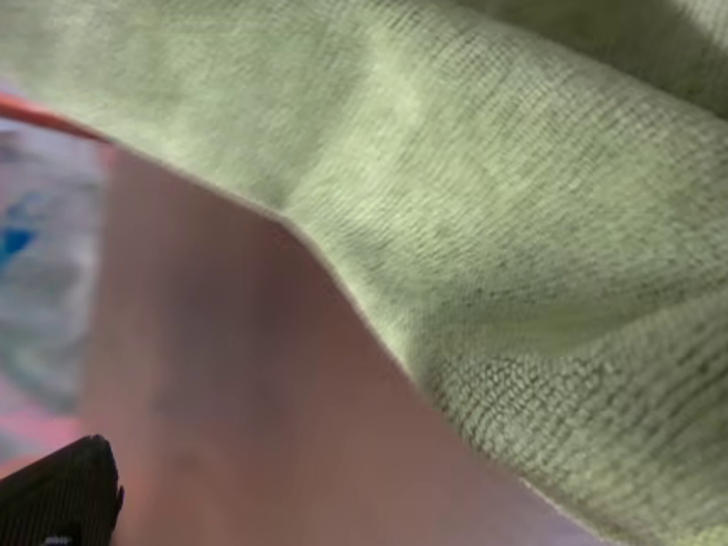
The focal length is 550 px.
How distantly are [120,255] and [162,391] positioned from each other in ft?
0.998

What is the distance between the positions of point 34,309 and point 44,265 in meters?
0.089

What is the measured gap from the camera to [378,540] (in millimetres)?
162

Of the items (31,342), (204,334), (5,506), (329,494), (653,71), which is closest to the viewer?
(5,506)

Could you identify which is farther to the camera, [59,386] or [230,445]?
[59,386]

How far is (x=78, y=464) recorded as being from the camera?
0.083 meters

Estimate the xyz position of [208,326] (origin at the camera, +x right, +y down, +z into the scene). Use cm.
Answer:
(-9.4, 3.2, 33.0)

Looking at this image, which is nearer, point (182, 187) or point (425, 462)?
point (425, 462)

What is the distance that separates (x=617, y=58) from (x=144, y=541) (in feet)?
1.396

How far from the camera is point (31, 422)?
110.6 centimetres

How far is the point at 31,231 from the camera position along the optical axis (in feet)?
3.331

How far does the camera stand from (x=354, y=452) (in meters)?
0.180

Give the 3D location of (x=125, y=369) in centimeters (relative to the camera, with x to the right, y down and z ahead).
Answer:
(-23.0, 9.4, 52.9)

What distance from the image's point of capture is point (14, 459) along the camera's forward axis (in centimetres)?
111.0

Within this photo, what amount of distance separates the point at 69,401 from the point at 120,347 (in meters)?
0.688

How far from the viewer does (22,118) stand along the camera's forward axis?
3.159 feet

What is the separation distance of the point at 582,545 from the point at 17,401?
123.7 cm

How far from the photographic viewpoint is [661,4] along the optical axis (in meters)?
0.105

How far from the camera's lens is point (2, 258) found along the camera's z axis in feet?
3.298

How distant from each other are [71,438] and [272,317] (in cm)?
111.8

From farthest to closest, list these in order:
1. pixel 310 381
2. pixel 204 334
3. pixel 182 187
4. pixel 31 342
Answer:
pixel 31 342
pixel 182 187
pixel 204 334
pixel 310 381

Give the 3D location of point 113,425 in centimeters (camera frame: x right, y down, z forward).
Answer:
(-24.9, 15.2, 54.4)
